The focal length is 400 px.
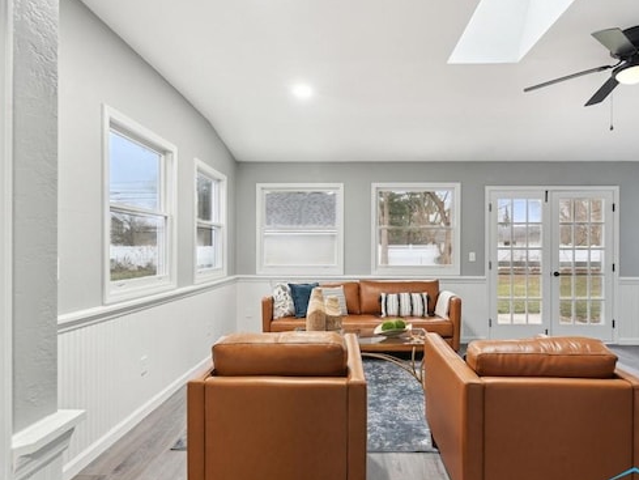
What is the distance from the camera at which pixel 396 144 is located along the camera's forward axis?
16.1 ft

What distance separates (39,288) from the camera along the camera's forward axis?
85 cm

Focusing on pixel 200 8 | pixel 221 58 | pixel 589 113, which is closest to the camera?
pixel 200 8

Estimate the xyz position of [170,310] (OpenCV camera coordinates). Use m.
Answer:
(-1.24, 0.59, 3.34)

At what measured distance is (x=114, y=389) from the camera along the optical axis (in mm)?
2514

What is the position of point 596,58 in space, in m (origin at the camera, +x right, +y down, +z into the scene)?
(2.15, -1.41, 3.07)

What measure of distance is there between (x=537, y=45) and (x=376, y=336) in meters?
2.59

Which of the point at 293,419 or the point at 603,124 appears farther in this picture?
the point at 603,124

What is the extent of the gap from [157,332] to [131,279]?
0.48 metres

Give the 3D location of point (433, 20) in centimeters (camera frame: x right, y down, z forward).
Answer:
(76, -146, 267)

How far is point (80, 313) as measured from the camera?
221 centimetres

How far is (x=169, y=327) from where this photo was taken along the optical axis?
3306 mm

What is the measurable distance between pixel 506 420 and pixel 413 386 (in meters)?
2.04

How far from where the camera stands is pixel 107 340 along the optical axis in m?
2.45

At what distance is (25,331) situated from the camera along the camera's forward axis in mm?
811

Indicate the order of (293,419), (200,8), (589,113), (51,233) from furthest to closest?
(589,113), (200,8), (293,419), (51,233)

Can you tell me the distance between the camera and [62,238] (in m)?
2.11

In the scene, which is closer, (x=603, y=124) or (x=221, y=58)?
(x=221, y=58)

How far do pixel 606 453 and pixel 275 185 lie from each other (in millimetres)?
4620

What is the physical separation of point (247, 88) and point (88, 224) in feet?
6.40

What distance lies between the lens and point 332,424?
5.18 feet

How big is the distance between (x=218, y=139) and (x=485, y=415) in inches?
162
